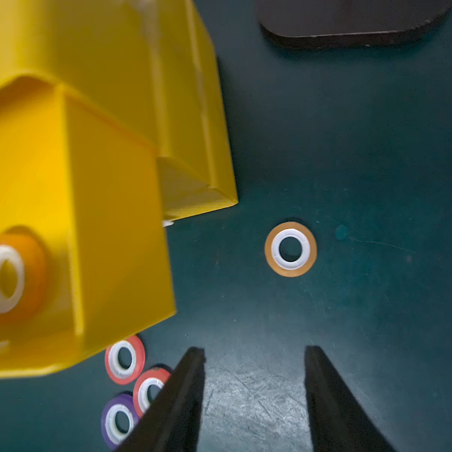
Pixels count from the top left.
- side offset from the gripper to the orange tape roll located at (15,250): 136 millimeters left
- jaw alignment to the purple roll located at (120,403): 149 millimeters left, then 224 millimeters down
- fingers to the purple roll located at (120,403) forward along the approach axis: 113 millimeters
